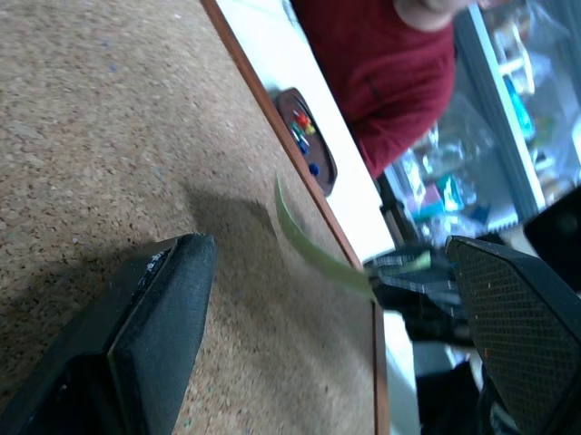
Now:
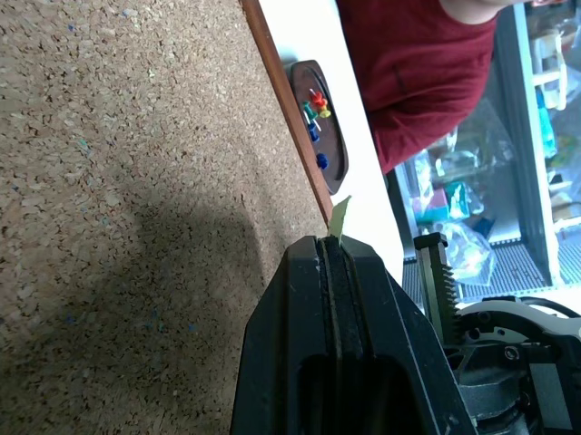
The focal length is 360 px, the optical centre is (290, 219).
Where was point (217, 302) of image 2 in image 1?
[253, 276]
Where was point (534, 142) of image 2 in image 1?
[512, 127]
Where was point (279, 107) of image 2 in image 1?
[272, 130]
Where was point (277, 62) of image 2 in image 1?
[264, 95]
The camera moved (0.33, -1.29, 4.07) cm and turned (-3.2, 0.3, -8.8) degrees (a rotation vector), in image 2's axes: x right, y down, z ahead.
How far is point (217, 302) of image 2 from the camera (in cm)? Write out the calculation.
Same point in image 1: (253, 276)
Lens distortion: small
Without the rotation = (253, 276) rotated by (3.2, -0.3, 8.8) degrees = (245, 249)
Shift in y = 249 - 302 = -53 px
Pixels from centre = 249 - 219 = 30 px
Depth = (focal length × move down - pixels from centre × move ahead) / shift = (360 × (-1.29) - 30 × 4.07) / (-53) = (-464.4 - 122.1) / (-53) = -586.5 / (-53) = 11.1 cm
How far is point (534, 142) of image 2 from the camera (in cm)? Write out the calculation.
Same point in image 1: (512, 127)
Lens distortion: small
Without the rotation = (512, 127) rotated by (3.2, -0.3, 8.8) degrees = (525, 141)
Shift in x = 525 - 534 = -9 px, too small to triangulate
Estimated depth ≈ 100.8 cm
